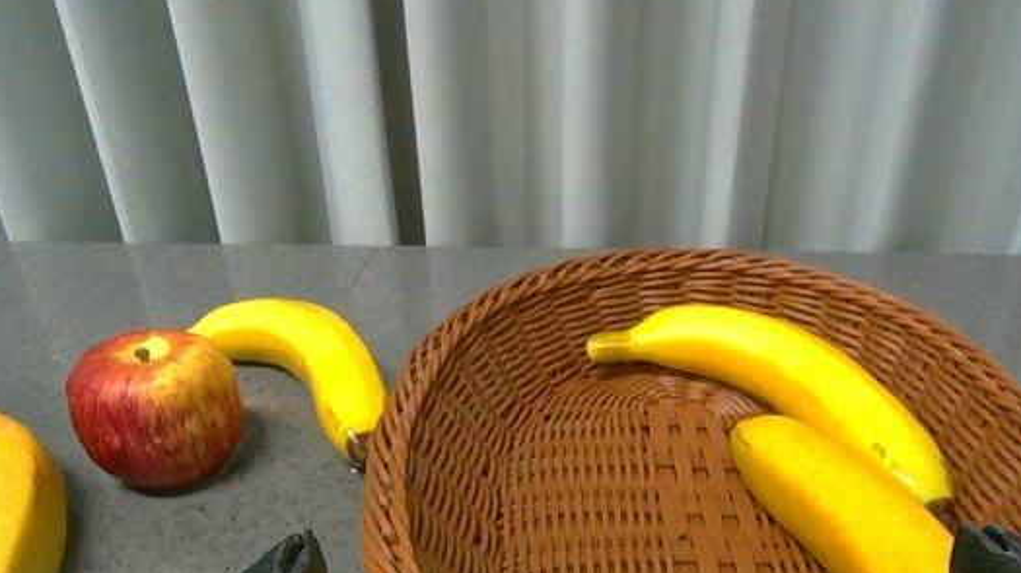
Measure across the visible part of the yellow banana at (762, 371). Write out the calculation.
Physical size ≈ 15.9 cm
Edge pixels: (643, 321), (938, 447)
Size in pixels = √((938 − 643)² + (447 − 321)²) = 321 px
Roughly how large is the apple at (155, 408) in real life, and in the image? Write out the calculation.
Physical size ≈ 7.4 cm
Edge pixels: (140, 330), (171, 486)
Size in pixels = √((171 − 140)² + (486 − 330)²) = 159 px
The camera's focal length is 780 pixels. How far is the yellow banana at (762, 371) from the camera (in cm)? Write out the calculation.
Distance = focal length × physical size / size in pixels = 780 × 15.9 / 321 = 38.6 cm
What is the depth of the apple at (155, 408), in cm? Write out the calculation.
Distance = focal length × physical size / size in pixels = 780 × 7.4 / 159 = 36.3 cm
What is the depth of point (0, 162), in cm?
62.4
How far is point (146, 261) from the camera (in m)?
0.607
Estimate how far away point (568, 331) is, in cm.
42.1
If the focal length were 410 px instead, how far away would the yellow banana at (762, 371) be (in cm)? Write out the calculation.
Distance = focal length × physical size / size in pixels = 410 × 15.9 / 321 = 20.3 cm
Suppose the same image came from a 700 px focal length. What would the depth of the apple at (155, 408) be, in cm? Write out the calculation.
Distance = focal length × physical size / size in pixels = 700 × 7.4 / 159 = 32.6 cm
